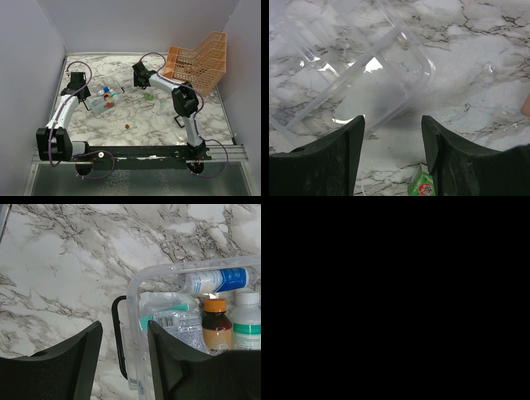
The side-to-side move that centers the gripper on the lid at [387, 77] is 0.6 centimeters left.
The green sachet at [422, 185] is positioned to the gripper's right.
Moving straight along its axis, the tool tip reaches the level of the lid at [387, 77] after 4.1 centimeters.
The scene depth at the green sachet at [422, 185] is 16.7 centimeters.
